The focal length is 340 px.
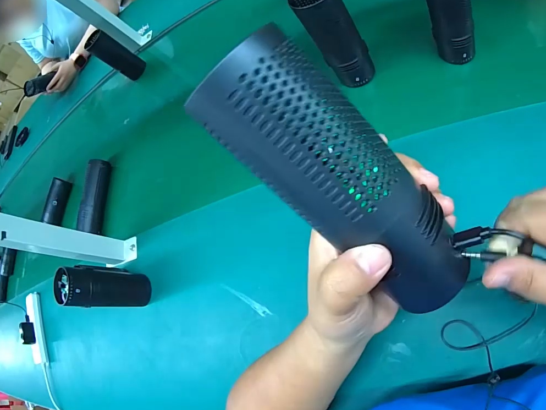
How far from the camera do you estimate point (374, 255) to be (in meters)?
0.14

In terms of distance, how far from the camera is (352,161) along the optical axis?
5.24 inches

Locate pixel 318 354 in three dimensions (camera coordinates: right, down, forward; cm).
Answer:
(3.0, 10.4, 21.9)

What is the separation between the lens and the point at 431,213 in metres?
0.15

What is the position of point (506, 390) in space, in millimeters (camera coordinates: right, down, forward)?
(185, 149, 194)

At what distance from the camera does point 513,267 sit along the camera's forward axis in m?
0.13

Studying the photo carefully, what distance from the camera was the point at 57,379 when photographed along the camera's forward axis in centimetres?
64.0

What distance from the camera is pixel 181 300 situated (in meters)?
0.49

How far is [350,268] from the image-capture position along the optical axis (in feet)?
0.48

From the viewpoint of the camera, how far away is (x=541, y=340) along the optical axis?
0.835 feet

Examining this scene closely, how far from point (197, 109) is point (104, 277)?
0.42 m

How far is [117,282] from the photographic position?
0.48 m

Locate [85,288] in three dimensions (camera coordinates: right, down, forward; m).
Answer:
(-0.266, 0.105, 0.408)

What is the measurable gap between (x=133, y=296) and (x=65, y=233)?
20.0 centimetres
